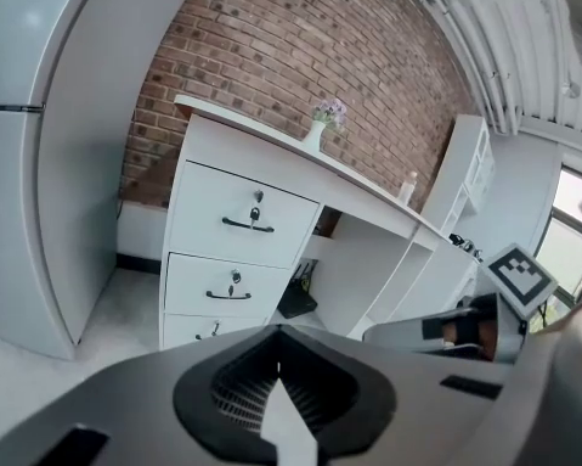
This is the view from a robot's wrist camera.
desk drawer pixel: (242, 214)
